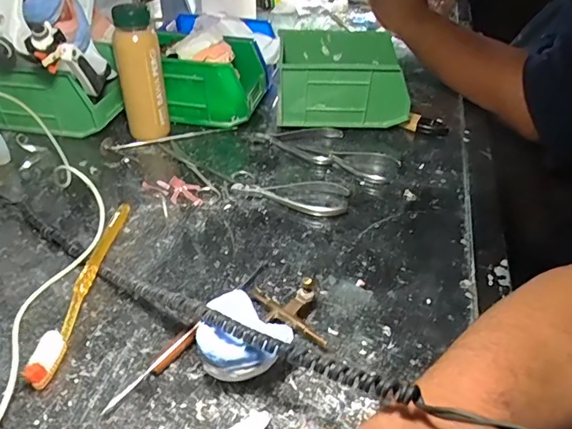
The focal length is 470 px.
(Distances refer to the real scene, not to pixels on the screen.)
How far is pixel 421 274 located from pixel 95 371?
0.900ft

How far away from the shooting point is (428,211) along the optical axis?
48.3 cm

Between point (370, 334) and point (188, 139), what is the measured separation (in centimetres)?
35.1

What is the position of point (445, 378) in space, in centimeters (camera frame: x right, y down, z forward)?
(8.8, 9.0, 25.6)

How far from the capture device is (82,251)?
0.416m

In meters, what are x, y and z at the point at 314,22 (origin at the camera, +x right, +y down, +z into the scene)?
(0.066, -0.439, 1.064)

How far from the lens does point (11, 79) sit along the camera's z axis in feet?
1.818

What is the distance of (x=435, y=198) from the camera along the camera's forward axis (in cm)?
50.1

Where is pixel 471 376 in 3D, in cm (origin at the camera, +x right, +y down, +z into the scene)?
(10.1, 8.8, 25.3)

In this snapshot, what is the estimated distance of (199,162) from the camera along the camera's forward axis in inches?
21.50

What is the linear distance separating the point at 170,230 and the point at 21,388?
7.16 inches

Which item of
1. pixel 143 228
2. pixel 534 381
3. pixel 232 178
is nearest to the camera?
pixel 534 381

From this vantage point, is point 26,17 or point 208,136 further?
point 208,136

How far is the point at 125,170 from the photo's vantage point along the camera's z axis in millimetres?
533

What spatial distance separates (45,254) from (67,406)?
162 mm

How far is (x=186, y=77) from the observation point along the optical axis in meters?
0.587

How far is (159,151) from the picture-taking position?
561mm

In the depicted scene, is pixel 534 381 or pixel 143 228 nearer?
pixel 534 381

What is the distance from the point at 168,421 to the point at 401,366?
0.166 m

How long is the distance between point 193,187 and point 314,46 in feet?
0.882

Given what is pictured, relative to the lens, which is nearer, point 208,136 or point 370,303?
point 370,303

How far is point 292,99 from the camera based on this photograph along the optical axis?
0.584 metres

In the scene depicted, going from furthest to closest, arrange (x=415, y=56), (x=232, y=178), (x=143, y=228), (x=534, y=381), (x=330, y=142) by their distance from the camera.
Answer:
(x=415, y=56) → (x=330, y=142) → (x=232, y=178) → (x=143, y=228) → (x=534, y=381)
